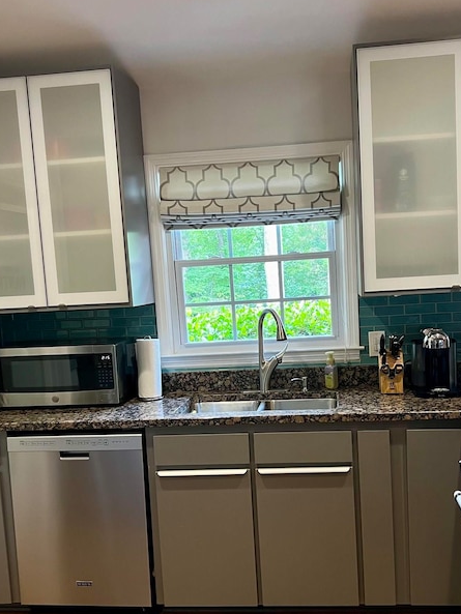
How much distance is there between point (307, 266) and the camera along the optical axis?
321cm

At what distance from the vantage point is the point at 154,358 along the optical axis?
2.96m

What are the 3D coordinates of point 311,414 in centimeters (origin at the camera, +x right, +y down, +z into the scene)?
(34, 45, 253)

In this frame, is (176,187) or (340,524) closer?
(340,524)

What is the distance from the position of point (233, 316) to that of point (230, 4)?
147 centimetres

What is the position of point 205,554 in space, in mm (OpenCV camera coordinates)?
(-107, 1071, 2622)

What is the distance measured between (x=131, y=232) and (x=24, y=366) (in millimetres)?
796

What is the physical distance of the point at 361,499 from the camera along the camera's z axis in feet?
8.29

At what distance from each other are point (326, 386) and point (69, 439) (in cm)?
125

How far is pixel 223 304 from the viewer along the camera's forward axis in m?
3.27

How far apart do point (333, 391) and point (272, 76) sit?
1.59m

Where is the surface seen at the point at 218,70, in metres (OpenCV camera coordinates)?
(-0.06, -1.15, 3.08)

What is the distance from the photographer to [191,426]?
2.61m

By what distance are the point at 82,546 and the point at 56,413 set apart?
597 mm

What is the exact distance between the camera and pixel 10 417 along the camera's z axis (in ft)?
9.19

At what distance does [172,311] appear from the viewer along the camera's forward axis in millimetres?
3268

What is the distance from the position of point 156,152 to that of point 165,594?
213cm

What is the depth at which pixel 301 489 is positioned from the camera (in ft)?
8.36

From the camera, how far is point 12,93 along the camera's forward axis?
286 cm
